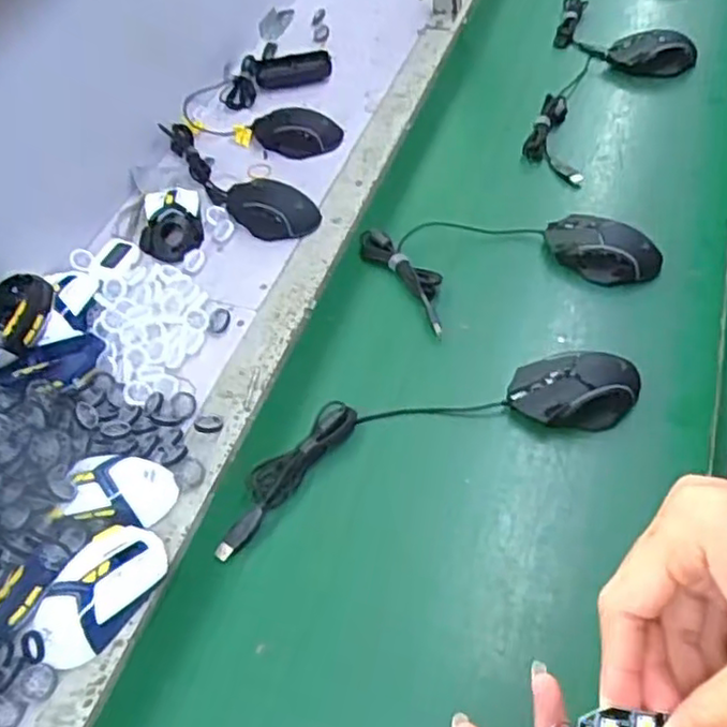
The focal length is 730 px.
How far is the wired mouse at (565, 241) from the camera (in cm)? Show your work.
Edge pixels: (402, 283), (658, 249)
Physical size ~ 27.3 cm
Size in the image = sqrt((658 - 402)**2 + (283 - 249)**2) = 258 px
Distance = focal length * physical size / size in the image = 730 * 27.3 / 258 = 77.2 cm
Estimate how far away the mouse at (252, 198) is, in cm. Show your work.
Edge pixels: (158, 126), (321, 219)
Physical size ~ 22.9 cm
Size in the image = sqrt((321 - 158)**2 + (219 - 126)**2) = 188 px
Distance = focal length * physical size / size in the image = 730 * 22.9 / 188 = 88.9 cm
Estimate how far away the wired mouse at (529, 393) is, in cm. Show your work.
Edge pixels: (215, 547), (637, 401)
Physical size ~ 39.6 cm
Size in the image = sqrt((637 - 215)**2 + (547 - 401)**2) = 447 px
Distance = focal length * physical size / size in the image = 730 * 39.6 / 447 = 64.7 cm
